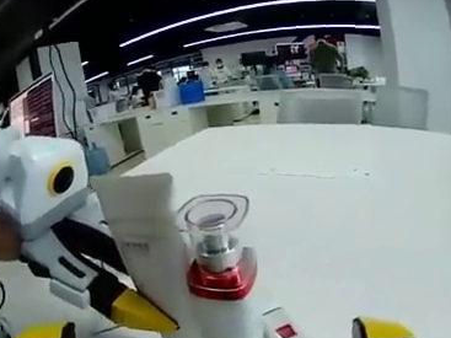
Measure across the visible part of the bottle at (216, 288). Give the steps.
Actual size: about 3.7 cm
Endpoints: (189, 292), (253, 285)
Size in pixels = sqrt((253 - 189)^2 + (292 - 285)^2) = 64 px
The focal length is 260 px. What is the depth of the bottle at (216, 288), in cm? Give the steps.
Distance from the camera = focal length * actual size / size in pixels = 260 * 3.7 / 64 = 15.0 cm
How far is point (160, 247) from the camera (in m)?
0.150
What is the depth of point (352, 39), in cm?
409.8
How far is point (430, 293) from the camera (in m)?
0.213
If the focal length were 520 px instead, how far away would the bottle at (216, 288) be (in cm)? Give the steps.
Distance from the camera = focal length * actual size / size in pixels = 520 * 3.7 / 64 = 30.1 cm
